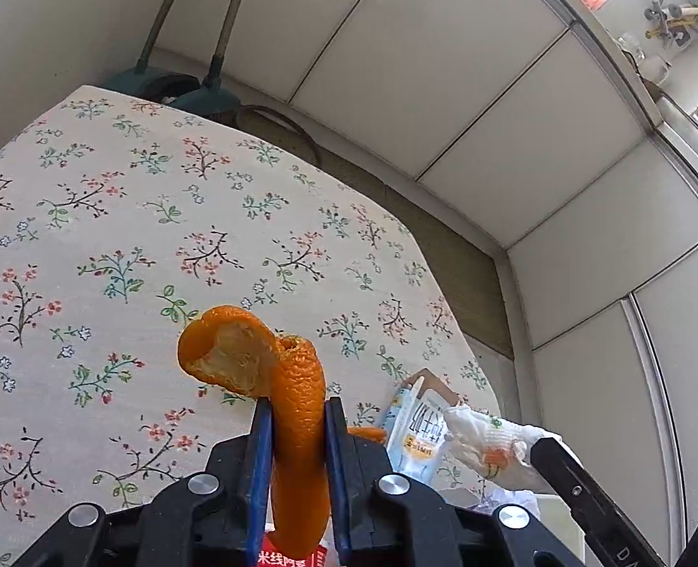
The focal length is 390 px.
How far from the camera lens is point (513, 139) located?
0.93 meters

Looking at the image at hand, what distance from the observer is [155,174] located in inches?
12.41

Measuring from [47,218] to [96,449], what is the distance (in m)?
0.18

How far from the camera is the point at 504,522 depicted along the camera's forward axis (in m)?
0.06

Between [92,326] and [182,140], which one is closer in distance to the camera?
[92,326]

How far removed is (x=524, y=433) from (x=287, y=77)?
90.6 centimetres

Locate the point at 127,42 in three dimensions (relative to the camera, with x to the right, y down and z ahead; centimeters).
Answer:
(-43.4, -51.7, 60.1)

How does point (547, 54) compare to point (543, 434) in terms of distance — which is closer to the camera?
point (543, 434)

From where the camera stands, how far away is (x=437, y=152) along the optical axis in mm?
989

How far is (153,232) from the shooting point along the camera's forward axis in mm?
283

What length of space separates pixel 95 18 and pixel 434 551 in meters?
0.76

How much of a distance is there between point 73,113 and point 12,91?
20.9 cm

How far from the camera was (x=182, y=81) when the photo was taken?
68.9 cm

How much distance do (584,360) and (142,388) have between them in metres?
0.92

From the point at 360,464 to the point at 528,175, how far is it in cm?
110.8

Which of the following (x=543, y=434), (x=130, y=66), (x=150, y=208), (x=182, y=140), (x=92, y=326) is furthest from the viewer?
(x=130, y=66)

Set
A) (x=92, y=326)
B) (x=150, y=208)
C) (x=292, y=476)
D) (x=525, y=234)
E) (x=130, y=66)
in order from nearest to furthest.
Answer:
(x=292, y=476) → (x=92, y=326) → (x=150, y=208) → (x=130, y=66) → (x=525, y=234)

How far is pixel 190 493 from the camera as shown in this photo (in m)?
0.07

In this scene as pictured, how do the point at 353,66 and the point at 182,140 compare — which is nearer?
the point at 182,140

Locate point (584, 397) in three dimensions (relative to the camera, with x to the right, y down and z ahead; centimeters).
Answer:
(55.7, 24.7, 75.9)

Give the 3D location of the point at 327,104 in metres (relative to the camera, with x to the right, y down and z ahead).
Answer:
(-0.044, -0.448, 0.907)

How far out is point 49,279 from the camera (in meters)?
0.21

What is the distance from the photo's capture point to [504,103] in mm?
853
